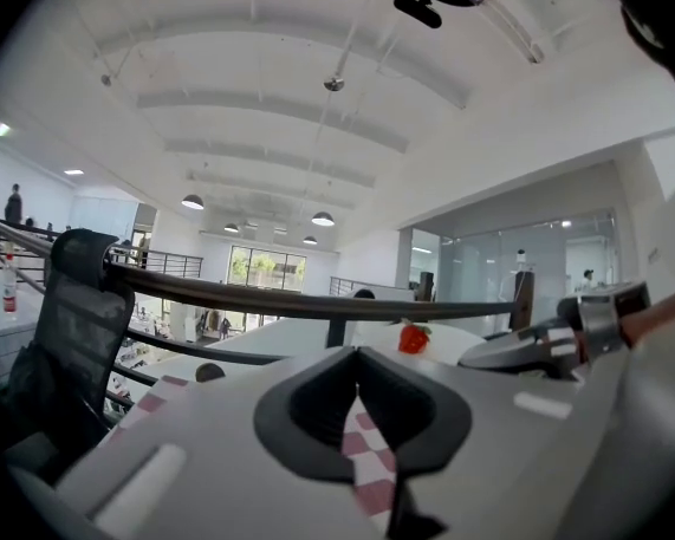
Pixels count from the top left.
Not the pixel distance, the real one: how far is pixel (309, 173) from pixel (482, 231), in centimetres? Approx. 412.2 centimetres.
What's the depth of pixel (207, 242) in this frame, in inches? Approx. 191.5 inches.
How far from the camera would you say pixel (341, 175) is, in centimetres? Approx. 381.6 centimetres.
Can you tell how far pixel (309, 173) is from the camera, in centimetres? Approx. 361.0 centimetres.
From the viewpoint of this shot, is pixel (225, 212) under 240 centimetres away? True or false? False.
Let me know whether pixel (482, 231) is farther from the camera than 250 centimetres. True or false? True.
